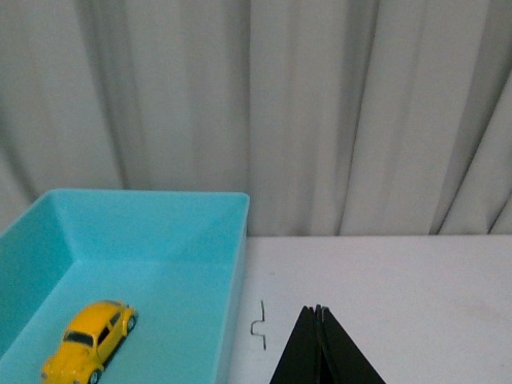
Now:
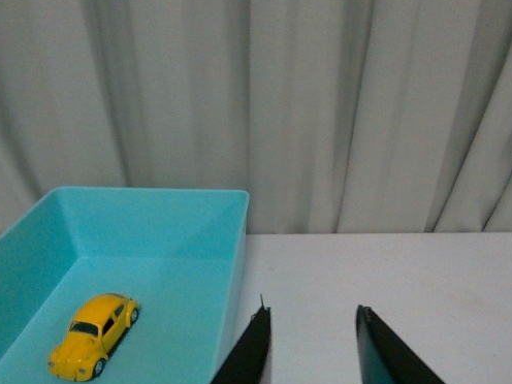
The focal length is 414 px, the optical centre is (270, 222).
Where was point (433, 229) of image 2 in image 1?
[438, 232]
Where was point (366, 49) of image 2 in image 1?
[372, 47]
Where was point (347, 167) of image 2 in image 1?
[350, 169]
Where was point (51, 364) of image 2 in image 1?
[44, 376]
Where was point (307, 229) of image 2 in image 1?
[308, 232]
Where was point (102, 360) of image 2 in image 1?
[97, 371]
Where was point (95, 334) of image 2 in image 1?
[90, 345]
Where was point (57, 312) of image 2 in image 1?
[51, 319]
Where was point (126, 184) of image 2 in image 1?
[123, 186]
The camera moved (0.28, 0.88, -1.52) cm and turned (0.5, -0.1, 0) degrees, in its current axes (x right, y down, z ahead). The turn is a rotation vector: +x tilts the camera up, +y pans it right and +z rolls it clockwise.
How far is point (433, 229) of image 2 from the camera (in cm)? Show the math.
Match in image 1: (438, 232)
Lens distortion: small
Corrected for the turn = (438, 232) rotated by (-0.5, 0.1, 0) degrees = (439, 236)
Shift in y = 236 - 229 = 7 px, too small to triangulate
Depth by eye ~ 60.6 cm
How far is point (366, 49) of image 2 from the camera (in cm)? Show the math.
Match in image 1: (372, 47)
Lens distortion: small
Corrected for the turn = (372, 47) rotated by (-0.5, 0.1, 0) degrees = (372, 51)
Shift in x = 372 - 366 = 6 px, too small to triangulate
Depth by eye ~ 44.7 cm
